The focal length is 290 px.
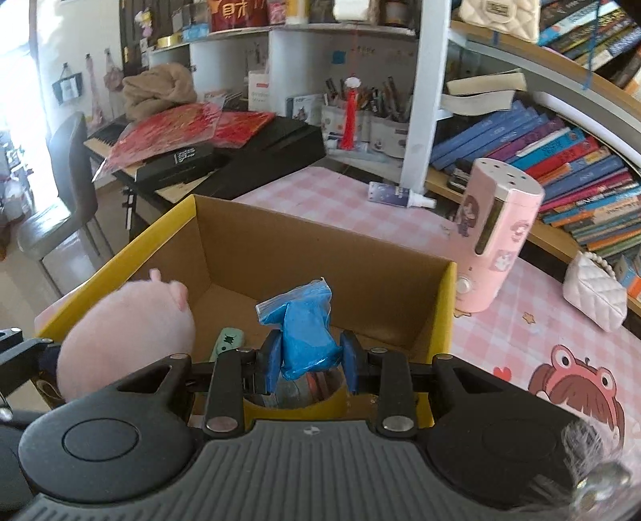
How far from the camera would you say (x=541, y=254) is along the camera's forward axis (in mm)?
400

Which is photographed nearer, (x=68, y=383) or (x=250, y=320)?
(x=68, y=383)

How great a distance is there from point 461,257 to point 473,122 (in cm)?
32.8

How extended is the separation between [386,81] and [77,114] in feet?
4.258

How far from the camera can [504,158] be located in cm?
42.0

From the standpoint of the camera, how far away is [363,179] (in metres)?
0.599

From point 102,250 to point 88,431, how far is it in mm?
1897

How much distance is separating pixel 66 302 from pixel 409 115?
71.8 cm

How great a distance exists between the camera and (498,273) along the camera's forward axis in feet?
0.897

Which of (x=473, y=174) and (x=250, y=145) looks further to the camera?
(x=250, y=145)

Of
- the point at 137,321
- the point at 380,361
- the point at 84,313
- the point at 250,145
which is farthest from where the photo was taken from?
the point at 250,145

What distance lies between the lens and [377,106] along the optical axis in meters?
0.627

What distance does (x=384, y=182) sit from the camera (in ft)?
1.960

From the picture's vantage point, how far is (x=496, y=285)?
28.8 cm

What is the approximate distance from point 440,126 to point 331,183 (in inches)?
9.52

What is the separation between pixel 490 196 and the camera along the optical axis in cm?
23.3

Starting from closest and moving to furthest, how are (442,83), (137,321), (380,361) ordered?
(380,361) < (137,321) < (442,83)

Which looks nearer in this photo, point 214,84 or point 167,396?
point 167,396

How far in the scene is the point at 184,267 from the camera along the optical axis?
28.1 cm

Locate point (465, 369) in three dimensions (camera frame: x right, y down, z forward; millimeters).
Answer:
(47, 31, 77)

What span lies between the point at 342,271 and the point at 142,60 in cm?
216.6

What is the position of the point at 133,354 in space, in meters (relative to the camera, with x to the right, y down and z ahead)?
(-0.091, 0.046, 0.130)

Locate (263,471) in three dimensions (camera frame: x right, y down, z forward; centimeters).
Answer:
(-0.8, 3.6, 4.3)
